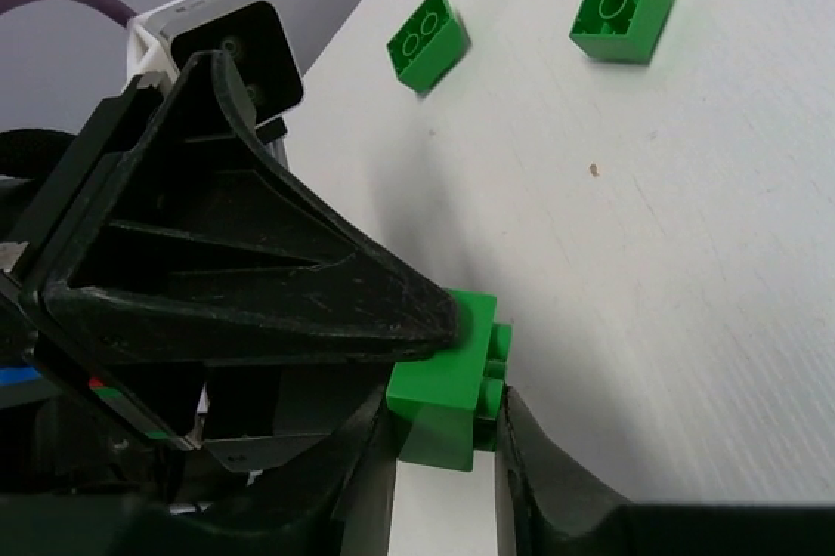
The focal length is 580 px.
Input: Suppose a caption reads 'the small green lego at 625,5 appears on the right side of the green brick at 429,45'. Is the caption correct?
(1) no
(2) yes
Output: 2
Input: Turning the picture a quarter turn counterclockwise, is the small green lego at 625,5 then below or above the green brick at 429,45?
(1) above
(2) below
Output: 1
